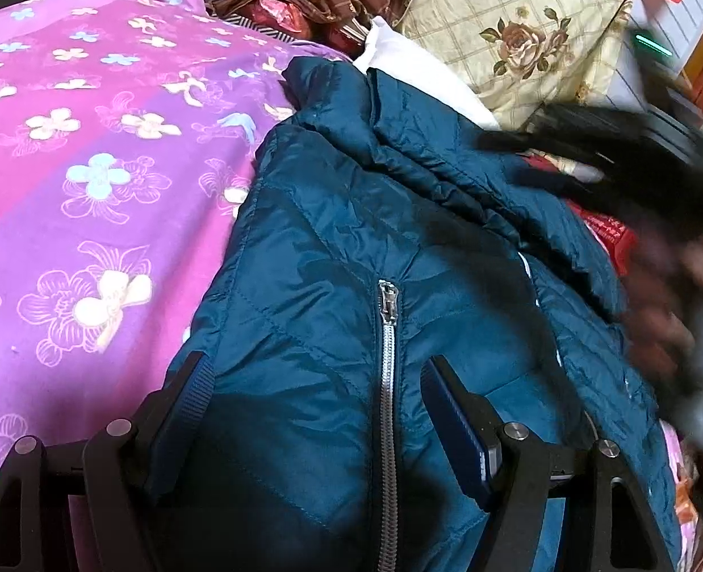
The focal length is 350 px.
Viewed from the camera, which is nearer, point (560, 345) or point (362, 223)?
point (362, 223)

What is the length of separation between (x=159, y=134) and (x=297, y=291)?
157 millimetres

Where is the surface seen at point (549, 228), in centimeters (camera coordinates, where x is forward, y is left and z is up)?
(32.7, -21.3, 5.9)

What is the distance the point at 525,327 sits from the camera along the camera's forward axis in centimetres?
21.8

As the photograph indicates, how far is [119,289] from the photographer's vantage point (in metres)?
0.12

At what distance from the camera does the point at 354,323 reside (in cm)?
14.9

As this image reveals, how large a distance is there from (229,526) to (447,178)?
279 millimetres

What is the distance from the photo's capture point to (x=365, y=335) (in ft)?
0.49

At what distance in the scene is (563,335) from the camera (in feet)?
0.88

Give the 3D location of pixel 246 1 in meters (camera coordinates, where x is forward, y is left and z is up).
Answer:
(0.566, 0.215, 0.634)

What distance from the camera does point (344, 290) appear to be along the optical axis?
0.508 feet

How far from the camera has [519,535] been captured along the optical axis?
0.04 m

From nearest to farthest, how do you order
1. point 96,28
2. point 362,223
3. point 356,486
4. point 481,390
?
point 356,486 < point 481,390 < point 362,223 < point 96,28

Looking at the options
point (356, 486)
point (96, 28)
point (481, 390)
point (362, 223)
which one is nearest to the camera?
point (356, 486)

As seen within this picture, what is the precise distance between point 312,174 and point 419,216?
8.8 centimetres

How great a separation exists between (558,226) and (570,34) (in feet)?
3.06

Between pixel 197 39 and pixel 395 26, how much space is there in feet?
2.16

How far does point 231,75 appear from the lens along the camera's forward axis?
0.31 metres

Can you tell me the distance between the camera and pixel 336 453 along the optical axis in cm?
10.7

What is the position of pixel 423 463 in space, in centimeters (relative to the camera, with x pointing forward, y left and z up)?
(12.1, -2.9, -6.8)

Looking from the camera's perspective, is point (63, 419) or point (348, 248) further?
point (348, 248)

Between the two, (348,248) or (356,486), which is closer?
(356,486)

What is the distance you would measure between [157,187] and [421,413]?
0.17 meters
